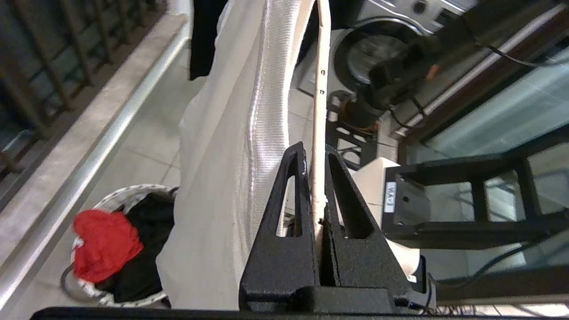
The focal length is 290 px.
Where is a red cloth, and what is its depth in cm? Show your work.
Position in the image: (111, 246)
Edges: (108, 213), (108, 277)
Size in the image = 277 - 213 = 64 px
True size ≈ 17.9 cm
Depth = focal length * true size / size in the image = 290 * 17.9 / 64 = 81.1 cm
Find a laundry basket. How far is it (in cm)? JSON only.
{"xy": [127, 196], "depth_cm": 91.6}
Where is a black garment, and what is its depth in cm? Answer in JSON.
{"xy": [133, 283], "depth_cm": 82.3}
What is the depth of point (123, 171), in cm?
117.9
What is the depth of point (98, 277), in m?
0.796
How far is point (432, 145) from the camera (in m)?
1.735
